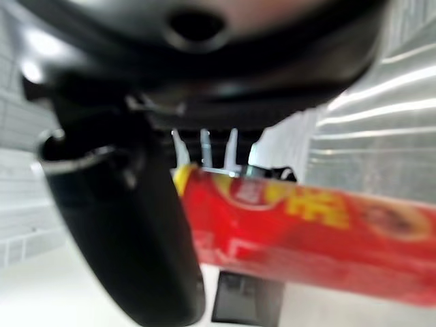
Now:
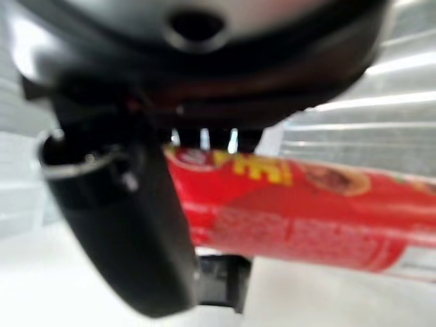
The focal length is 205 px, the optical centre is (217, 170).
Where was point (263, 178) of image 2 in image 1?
[319, 218]
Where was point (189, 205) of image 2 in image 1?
[249, 244]
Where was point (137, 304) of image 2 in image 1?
on the gripper
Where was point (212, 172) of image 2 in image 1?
[269, 212]
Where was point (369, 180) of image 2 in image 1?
[426, 219]
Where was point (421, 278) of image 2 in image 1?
out of view
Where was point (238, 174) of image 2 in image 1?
[293, 214]
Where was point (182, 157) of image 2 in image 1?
[236, 194]
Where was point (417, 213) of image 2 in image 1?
out of view
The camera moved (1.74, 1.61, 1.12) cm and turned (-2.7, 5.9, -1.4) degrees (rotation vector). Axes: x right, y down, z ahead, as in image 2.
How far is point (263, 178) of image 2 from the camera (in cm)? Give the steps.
In image 1: (319, 218)
Lens distortion: small
With the camera's turn undone = (319, 218) rotated by (2.7, -5.9, 1.4) degrees = (292, 208)
Shift in y = 208 - 178 = 30 px
Pixels from centre = 208 - 170 = 38 px
Depth = (focal length · move down - pixels from centre · move ahead) / shift = (205 · 1.61 - 38 · 1.12) / 30 = (330.05 - 42.56) / 30 = 287.49 / 30 = 9.6 cm
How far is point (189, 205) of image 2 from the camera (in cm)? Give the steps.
In image 1: (249, 244)
Lens distortion: small
With the camera's turn undone = (249, 244) rotated by (2.7, -5.9, 1.4) degrees = (226, 233)
Shift in x = 226 - 189 = 37 px
Pixels from centre = 226 - 217 = 9 px
Depth = (focal length · move right - pixels from centre · move ahead) / shift = (205 · 1.74 - 9 · 1.12) / 37 = (356.7 - 10.08) / 37 = 346.62 / 37 = 9.4 cm
